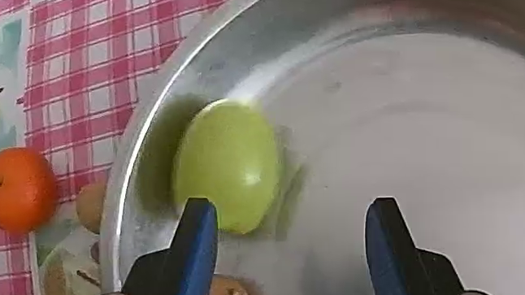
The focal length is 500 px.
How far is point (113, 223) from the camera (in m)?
0.172
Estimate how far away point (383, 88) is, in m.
0.205
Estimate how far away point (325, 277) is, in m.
0.181
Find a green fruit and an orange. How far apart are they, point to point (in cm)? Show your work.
Green fruit: at (227, 158), depth ≈ 17.0 cm
Orange: at (15, 184), depth ≈ 18.8 cm
Gap in the image plane ≈ 9.8 cm
Depth gap = 18.8 - 17.0 = 1.8 cm
Total distance = √(gap in the image plane² + depth gap²) = √(9.8² + 1.8²) = 10.0 cm
